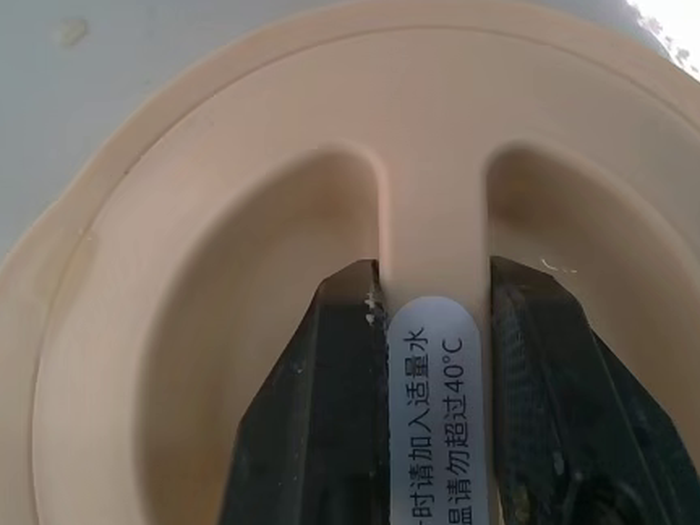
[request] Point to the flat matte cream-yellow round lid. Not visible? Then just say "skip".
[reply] 255,324
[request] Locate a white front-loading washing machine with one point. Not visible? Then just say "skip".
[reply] skip
